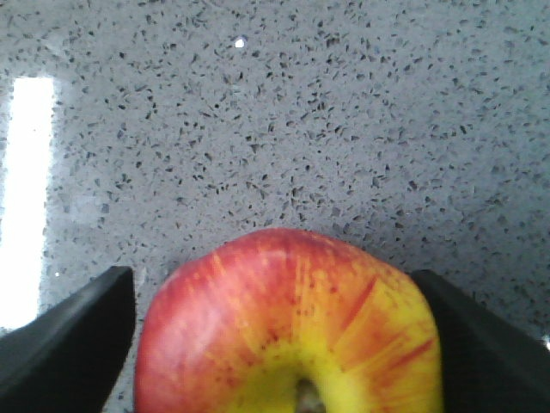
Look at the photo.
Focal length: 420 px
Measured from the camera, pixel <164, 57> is 15.3 cm away.
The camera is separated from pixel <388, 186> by 15.2 cm.
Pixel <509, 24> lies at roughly 15.8 cm from the camera.
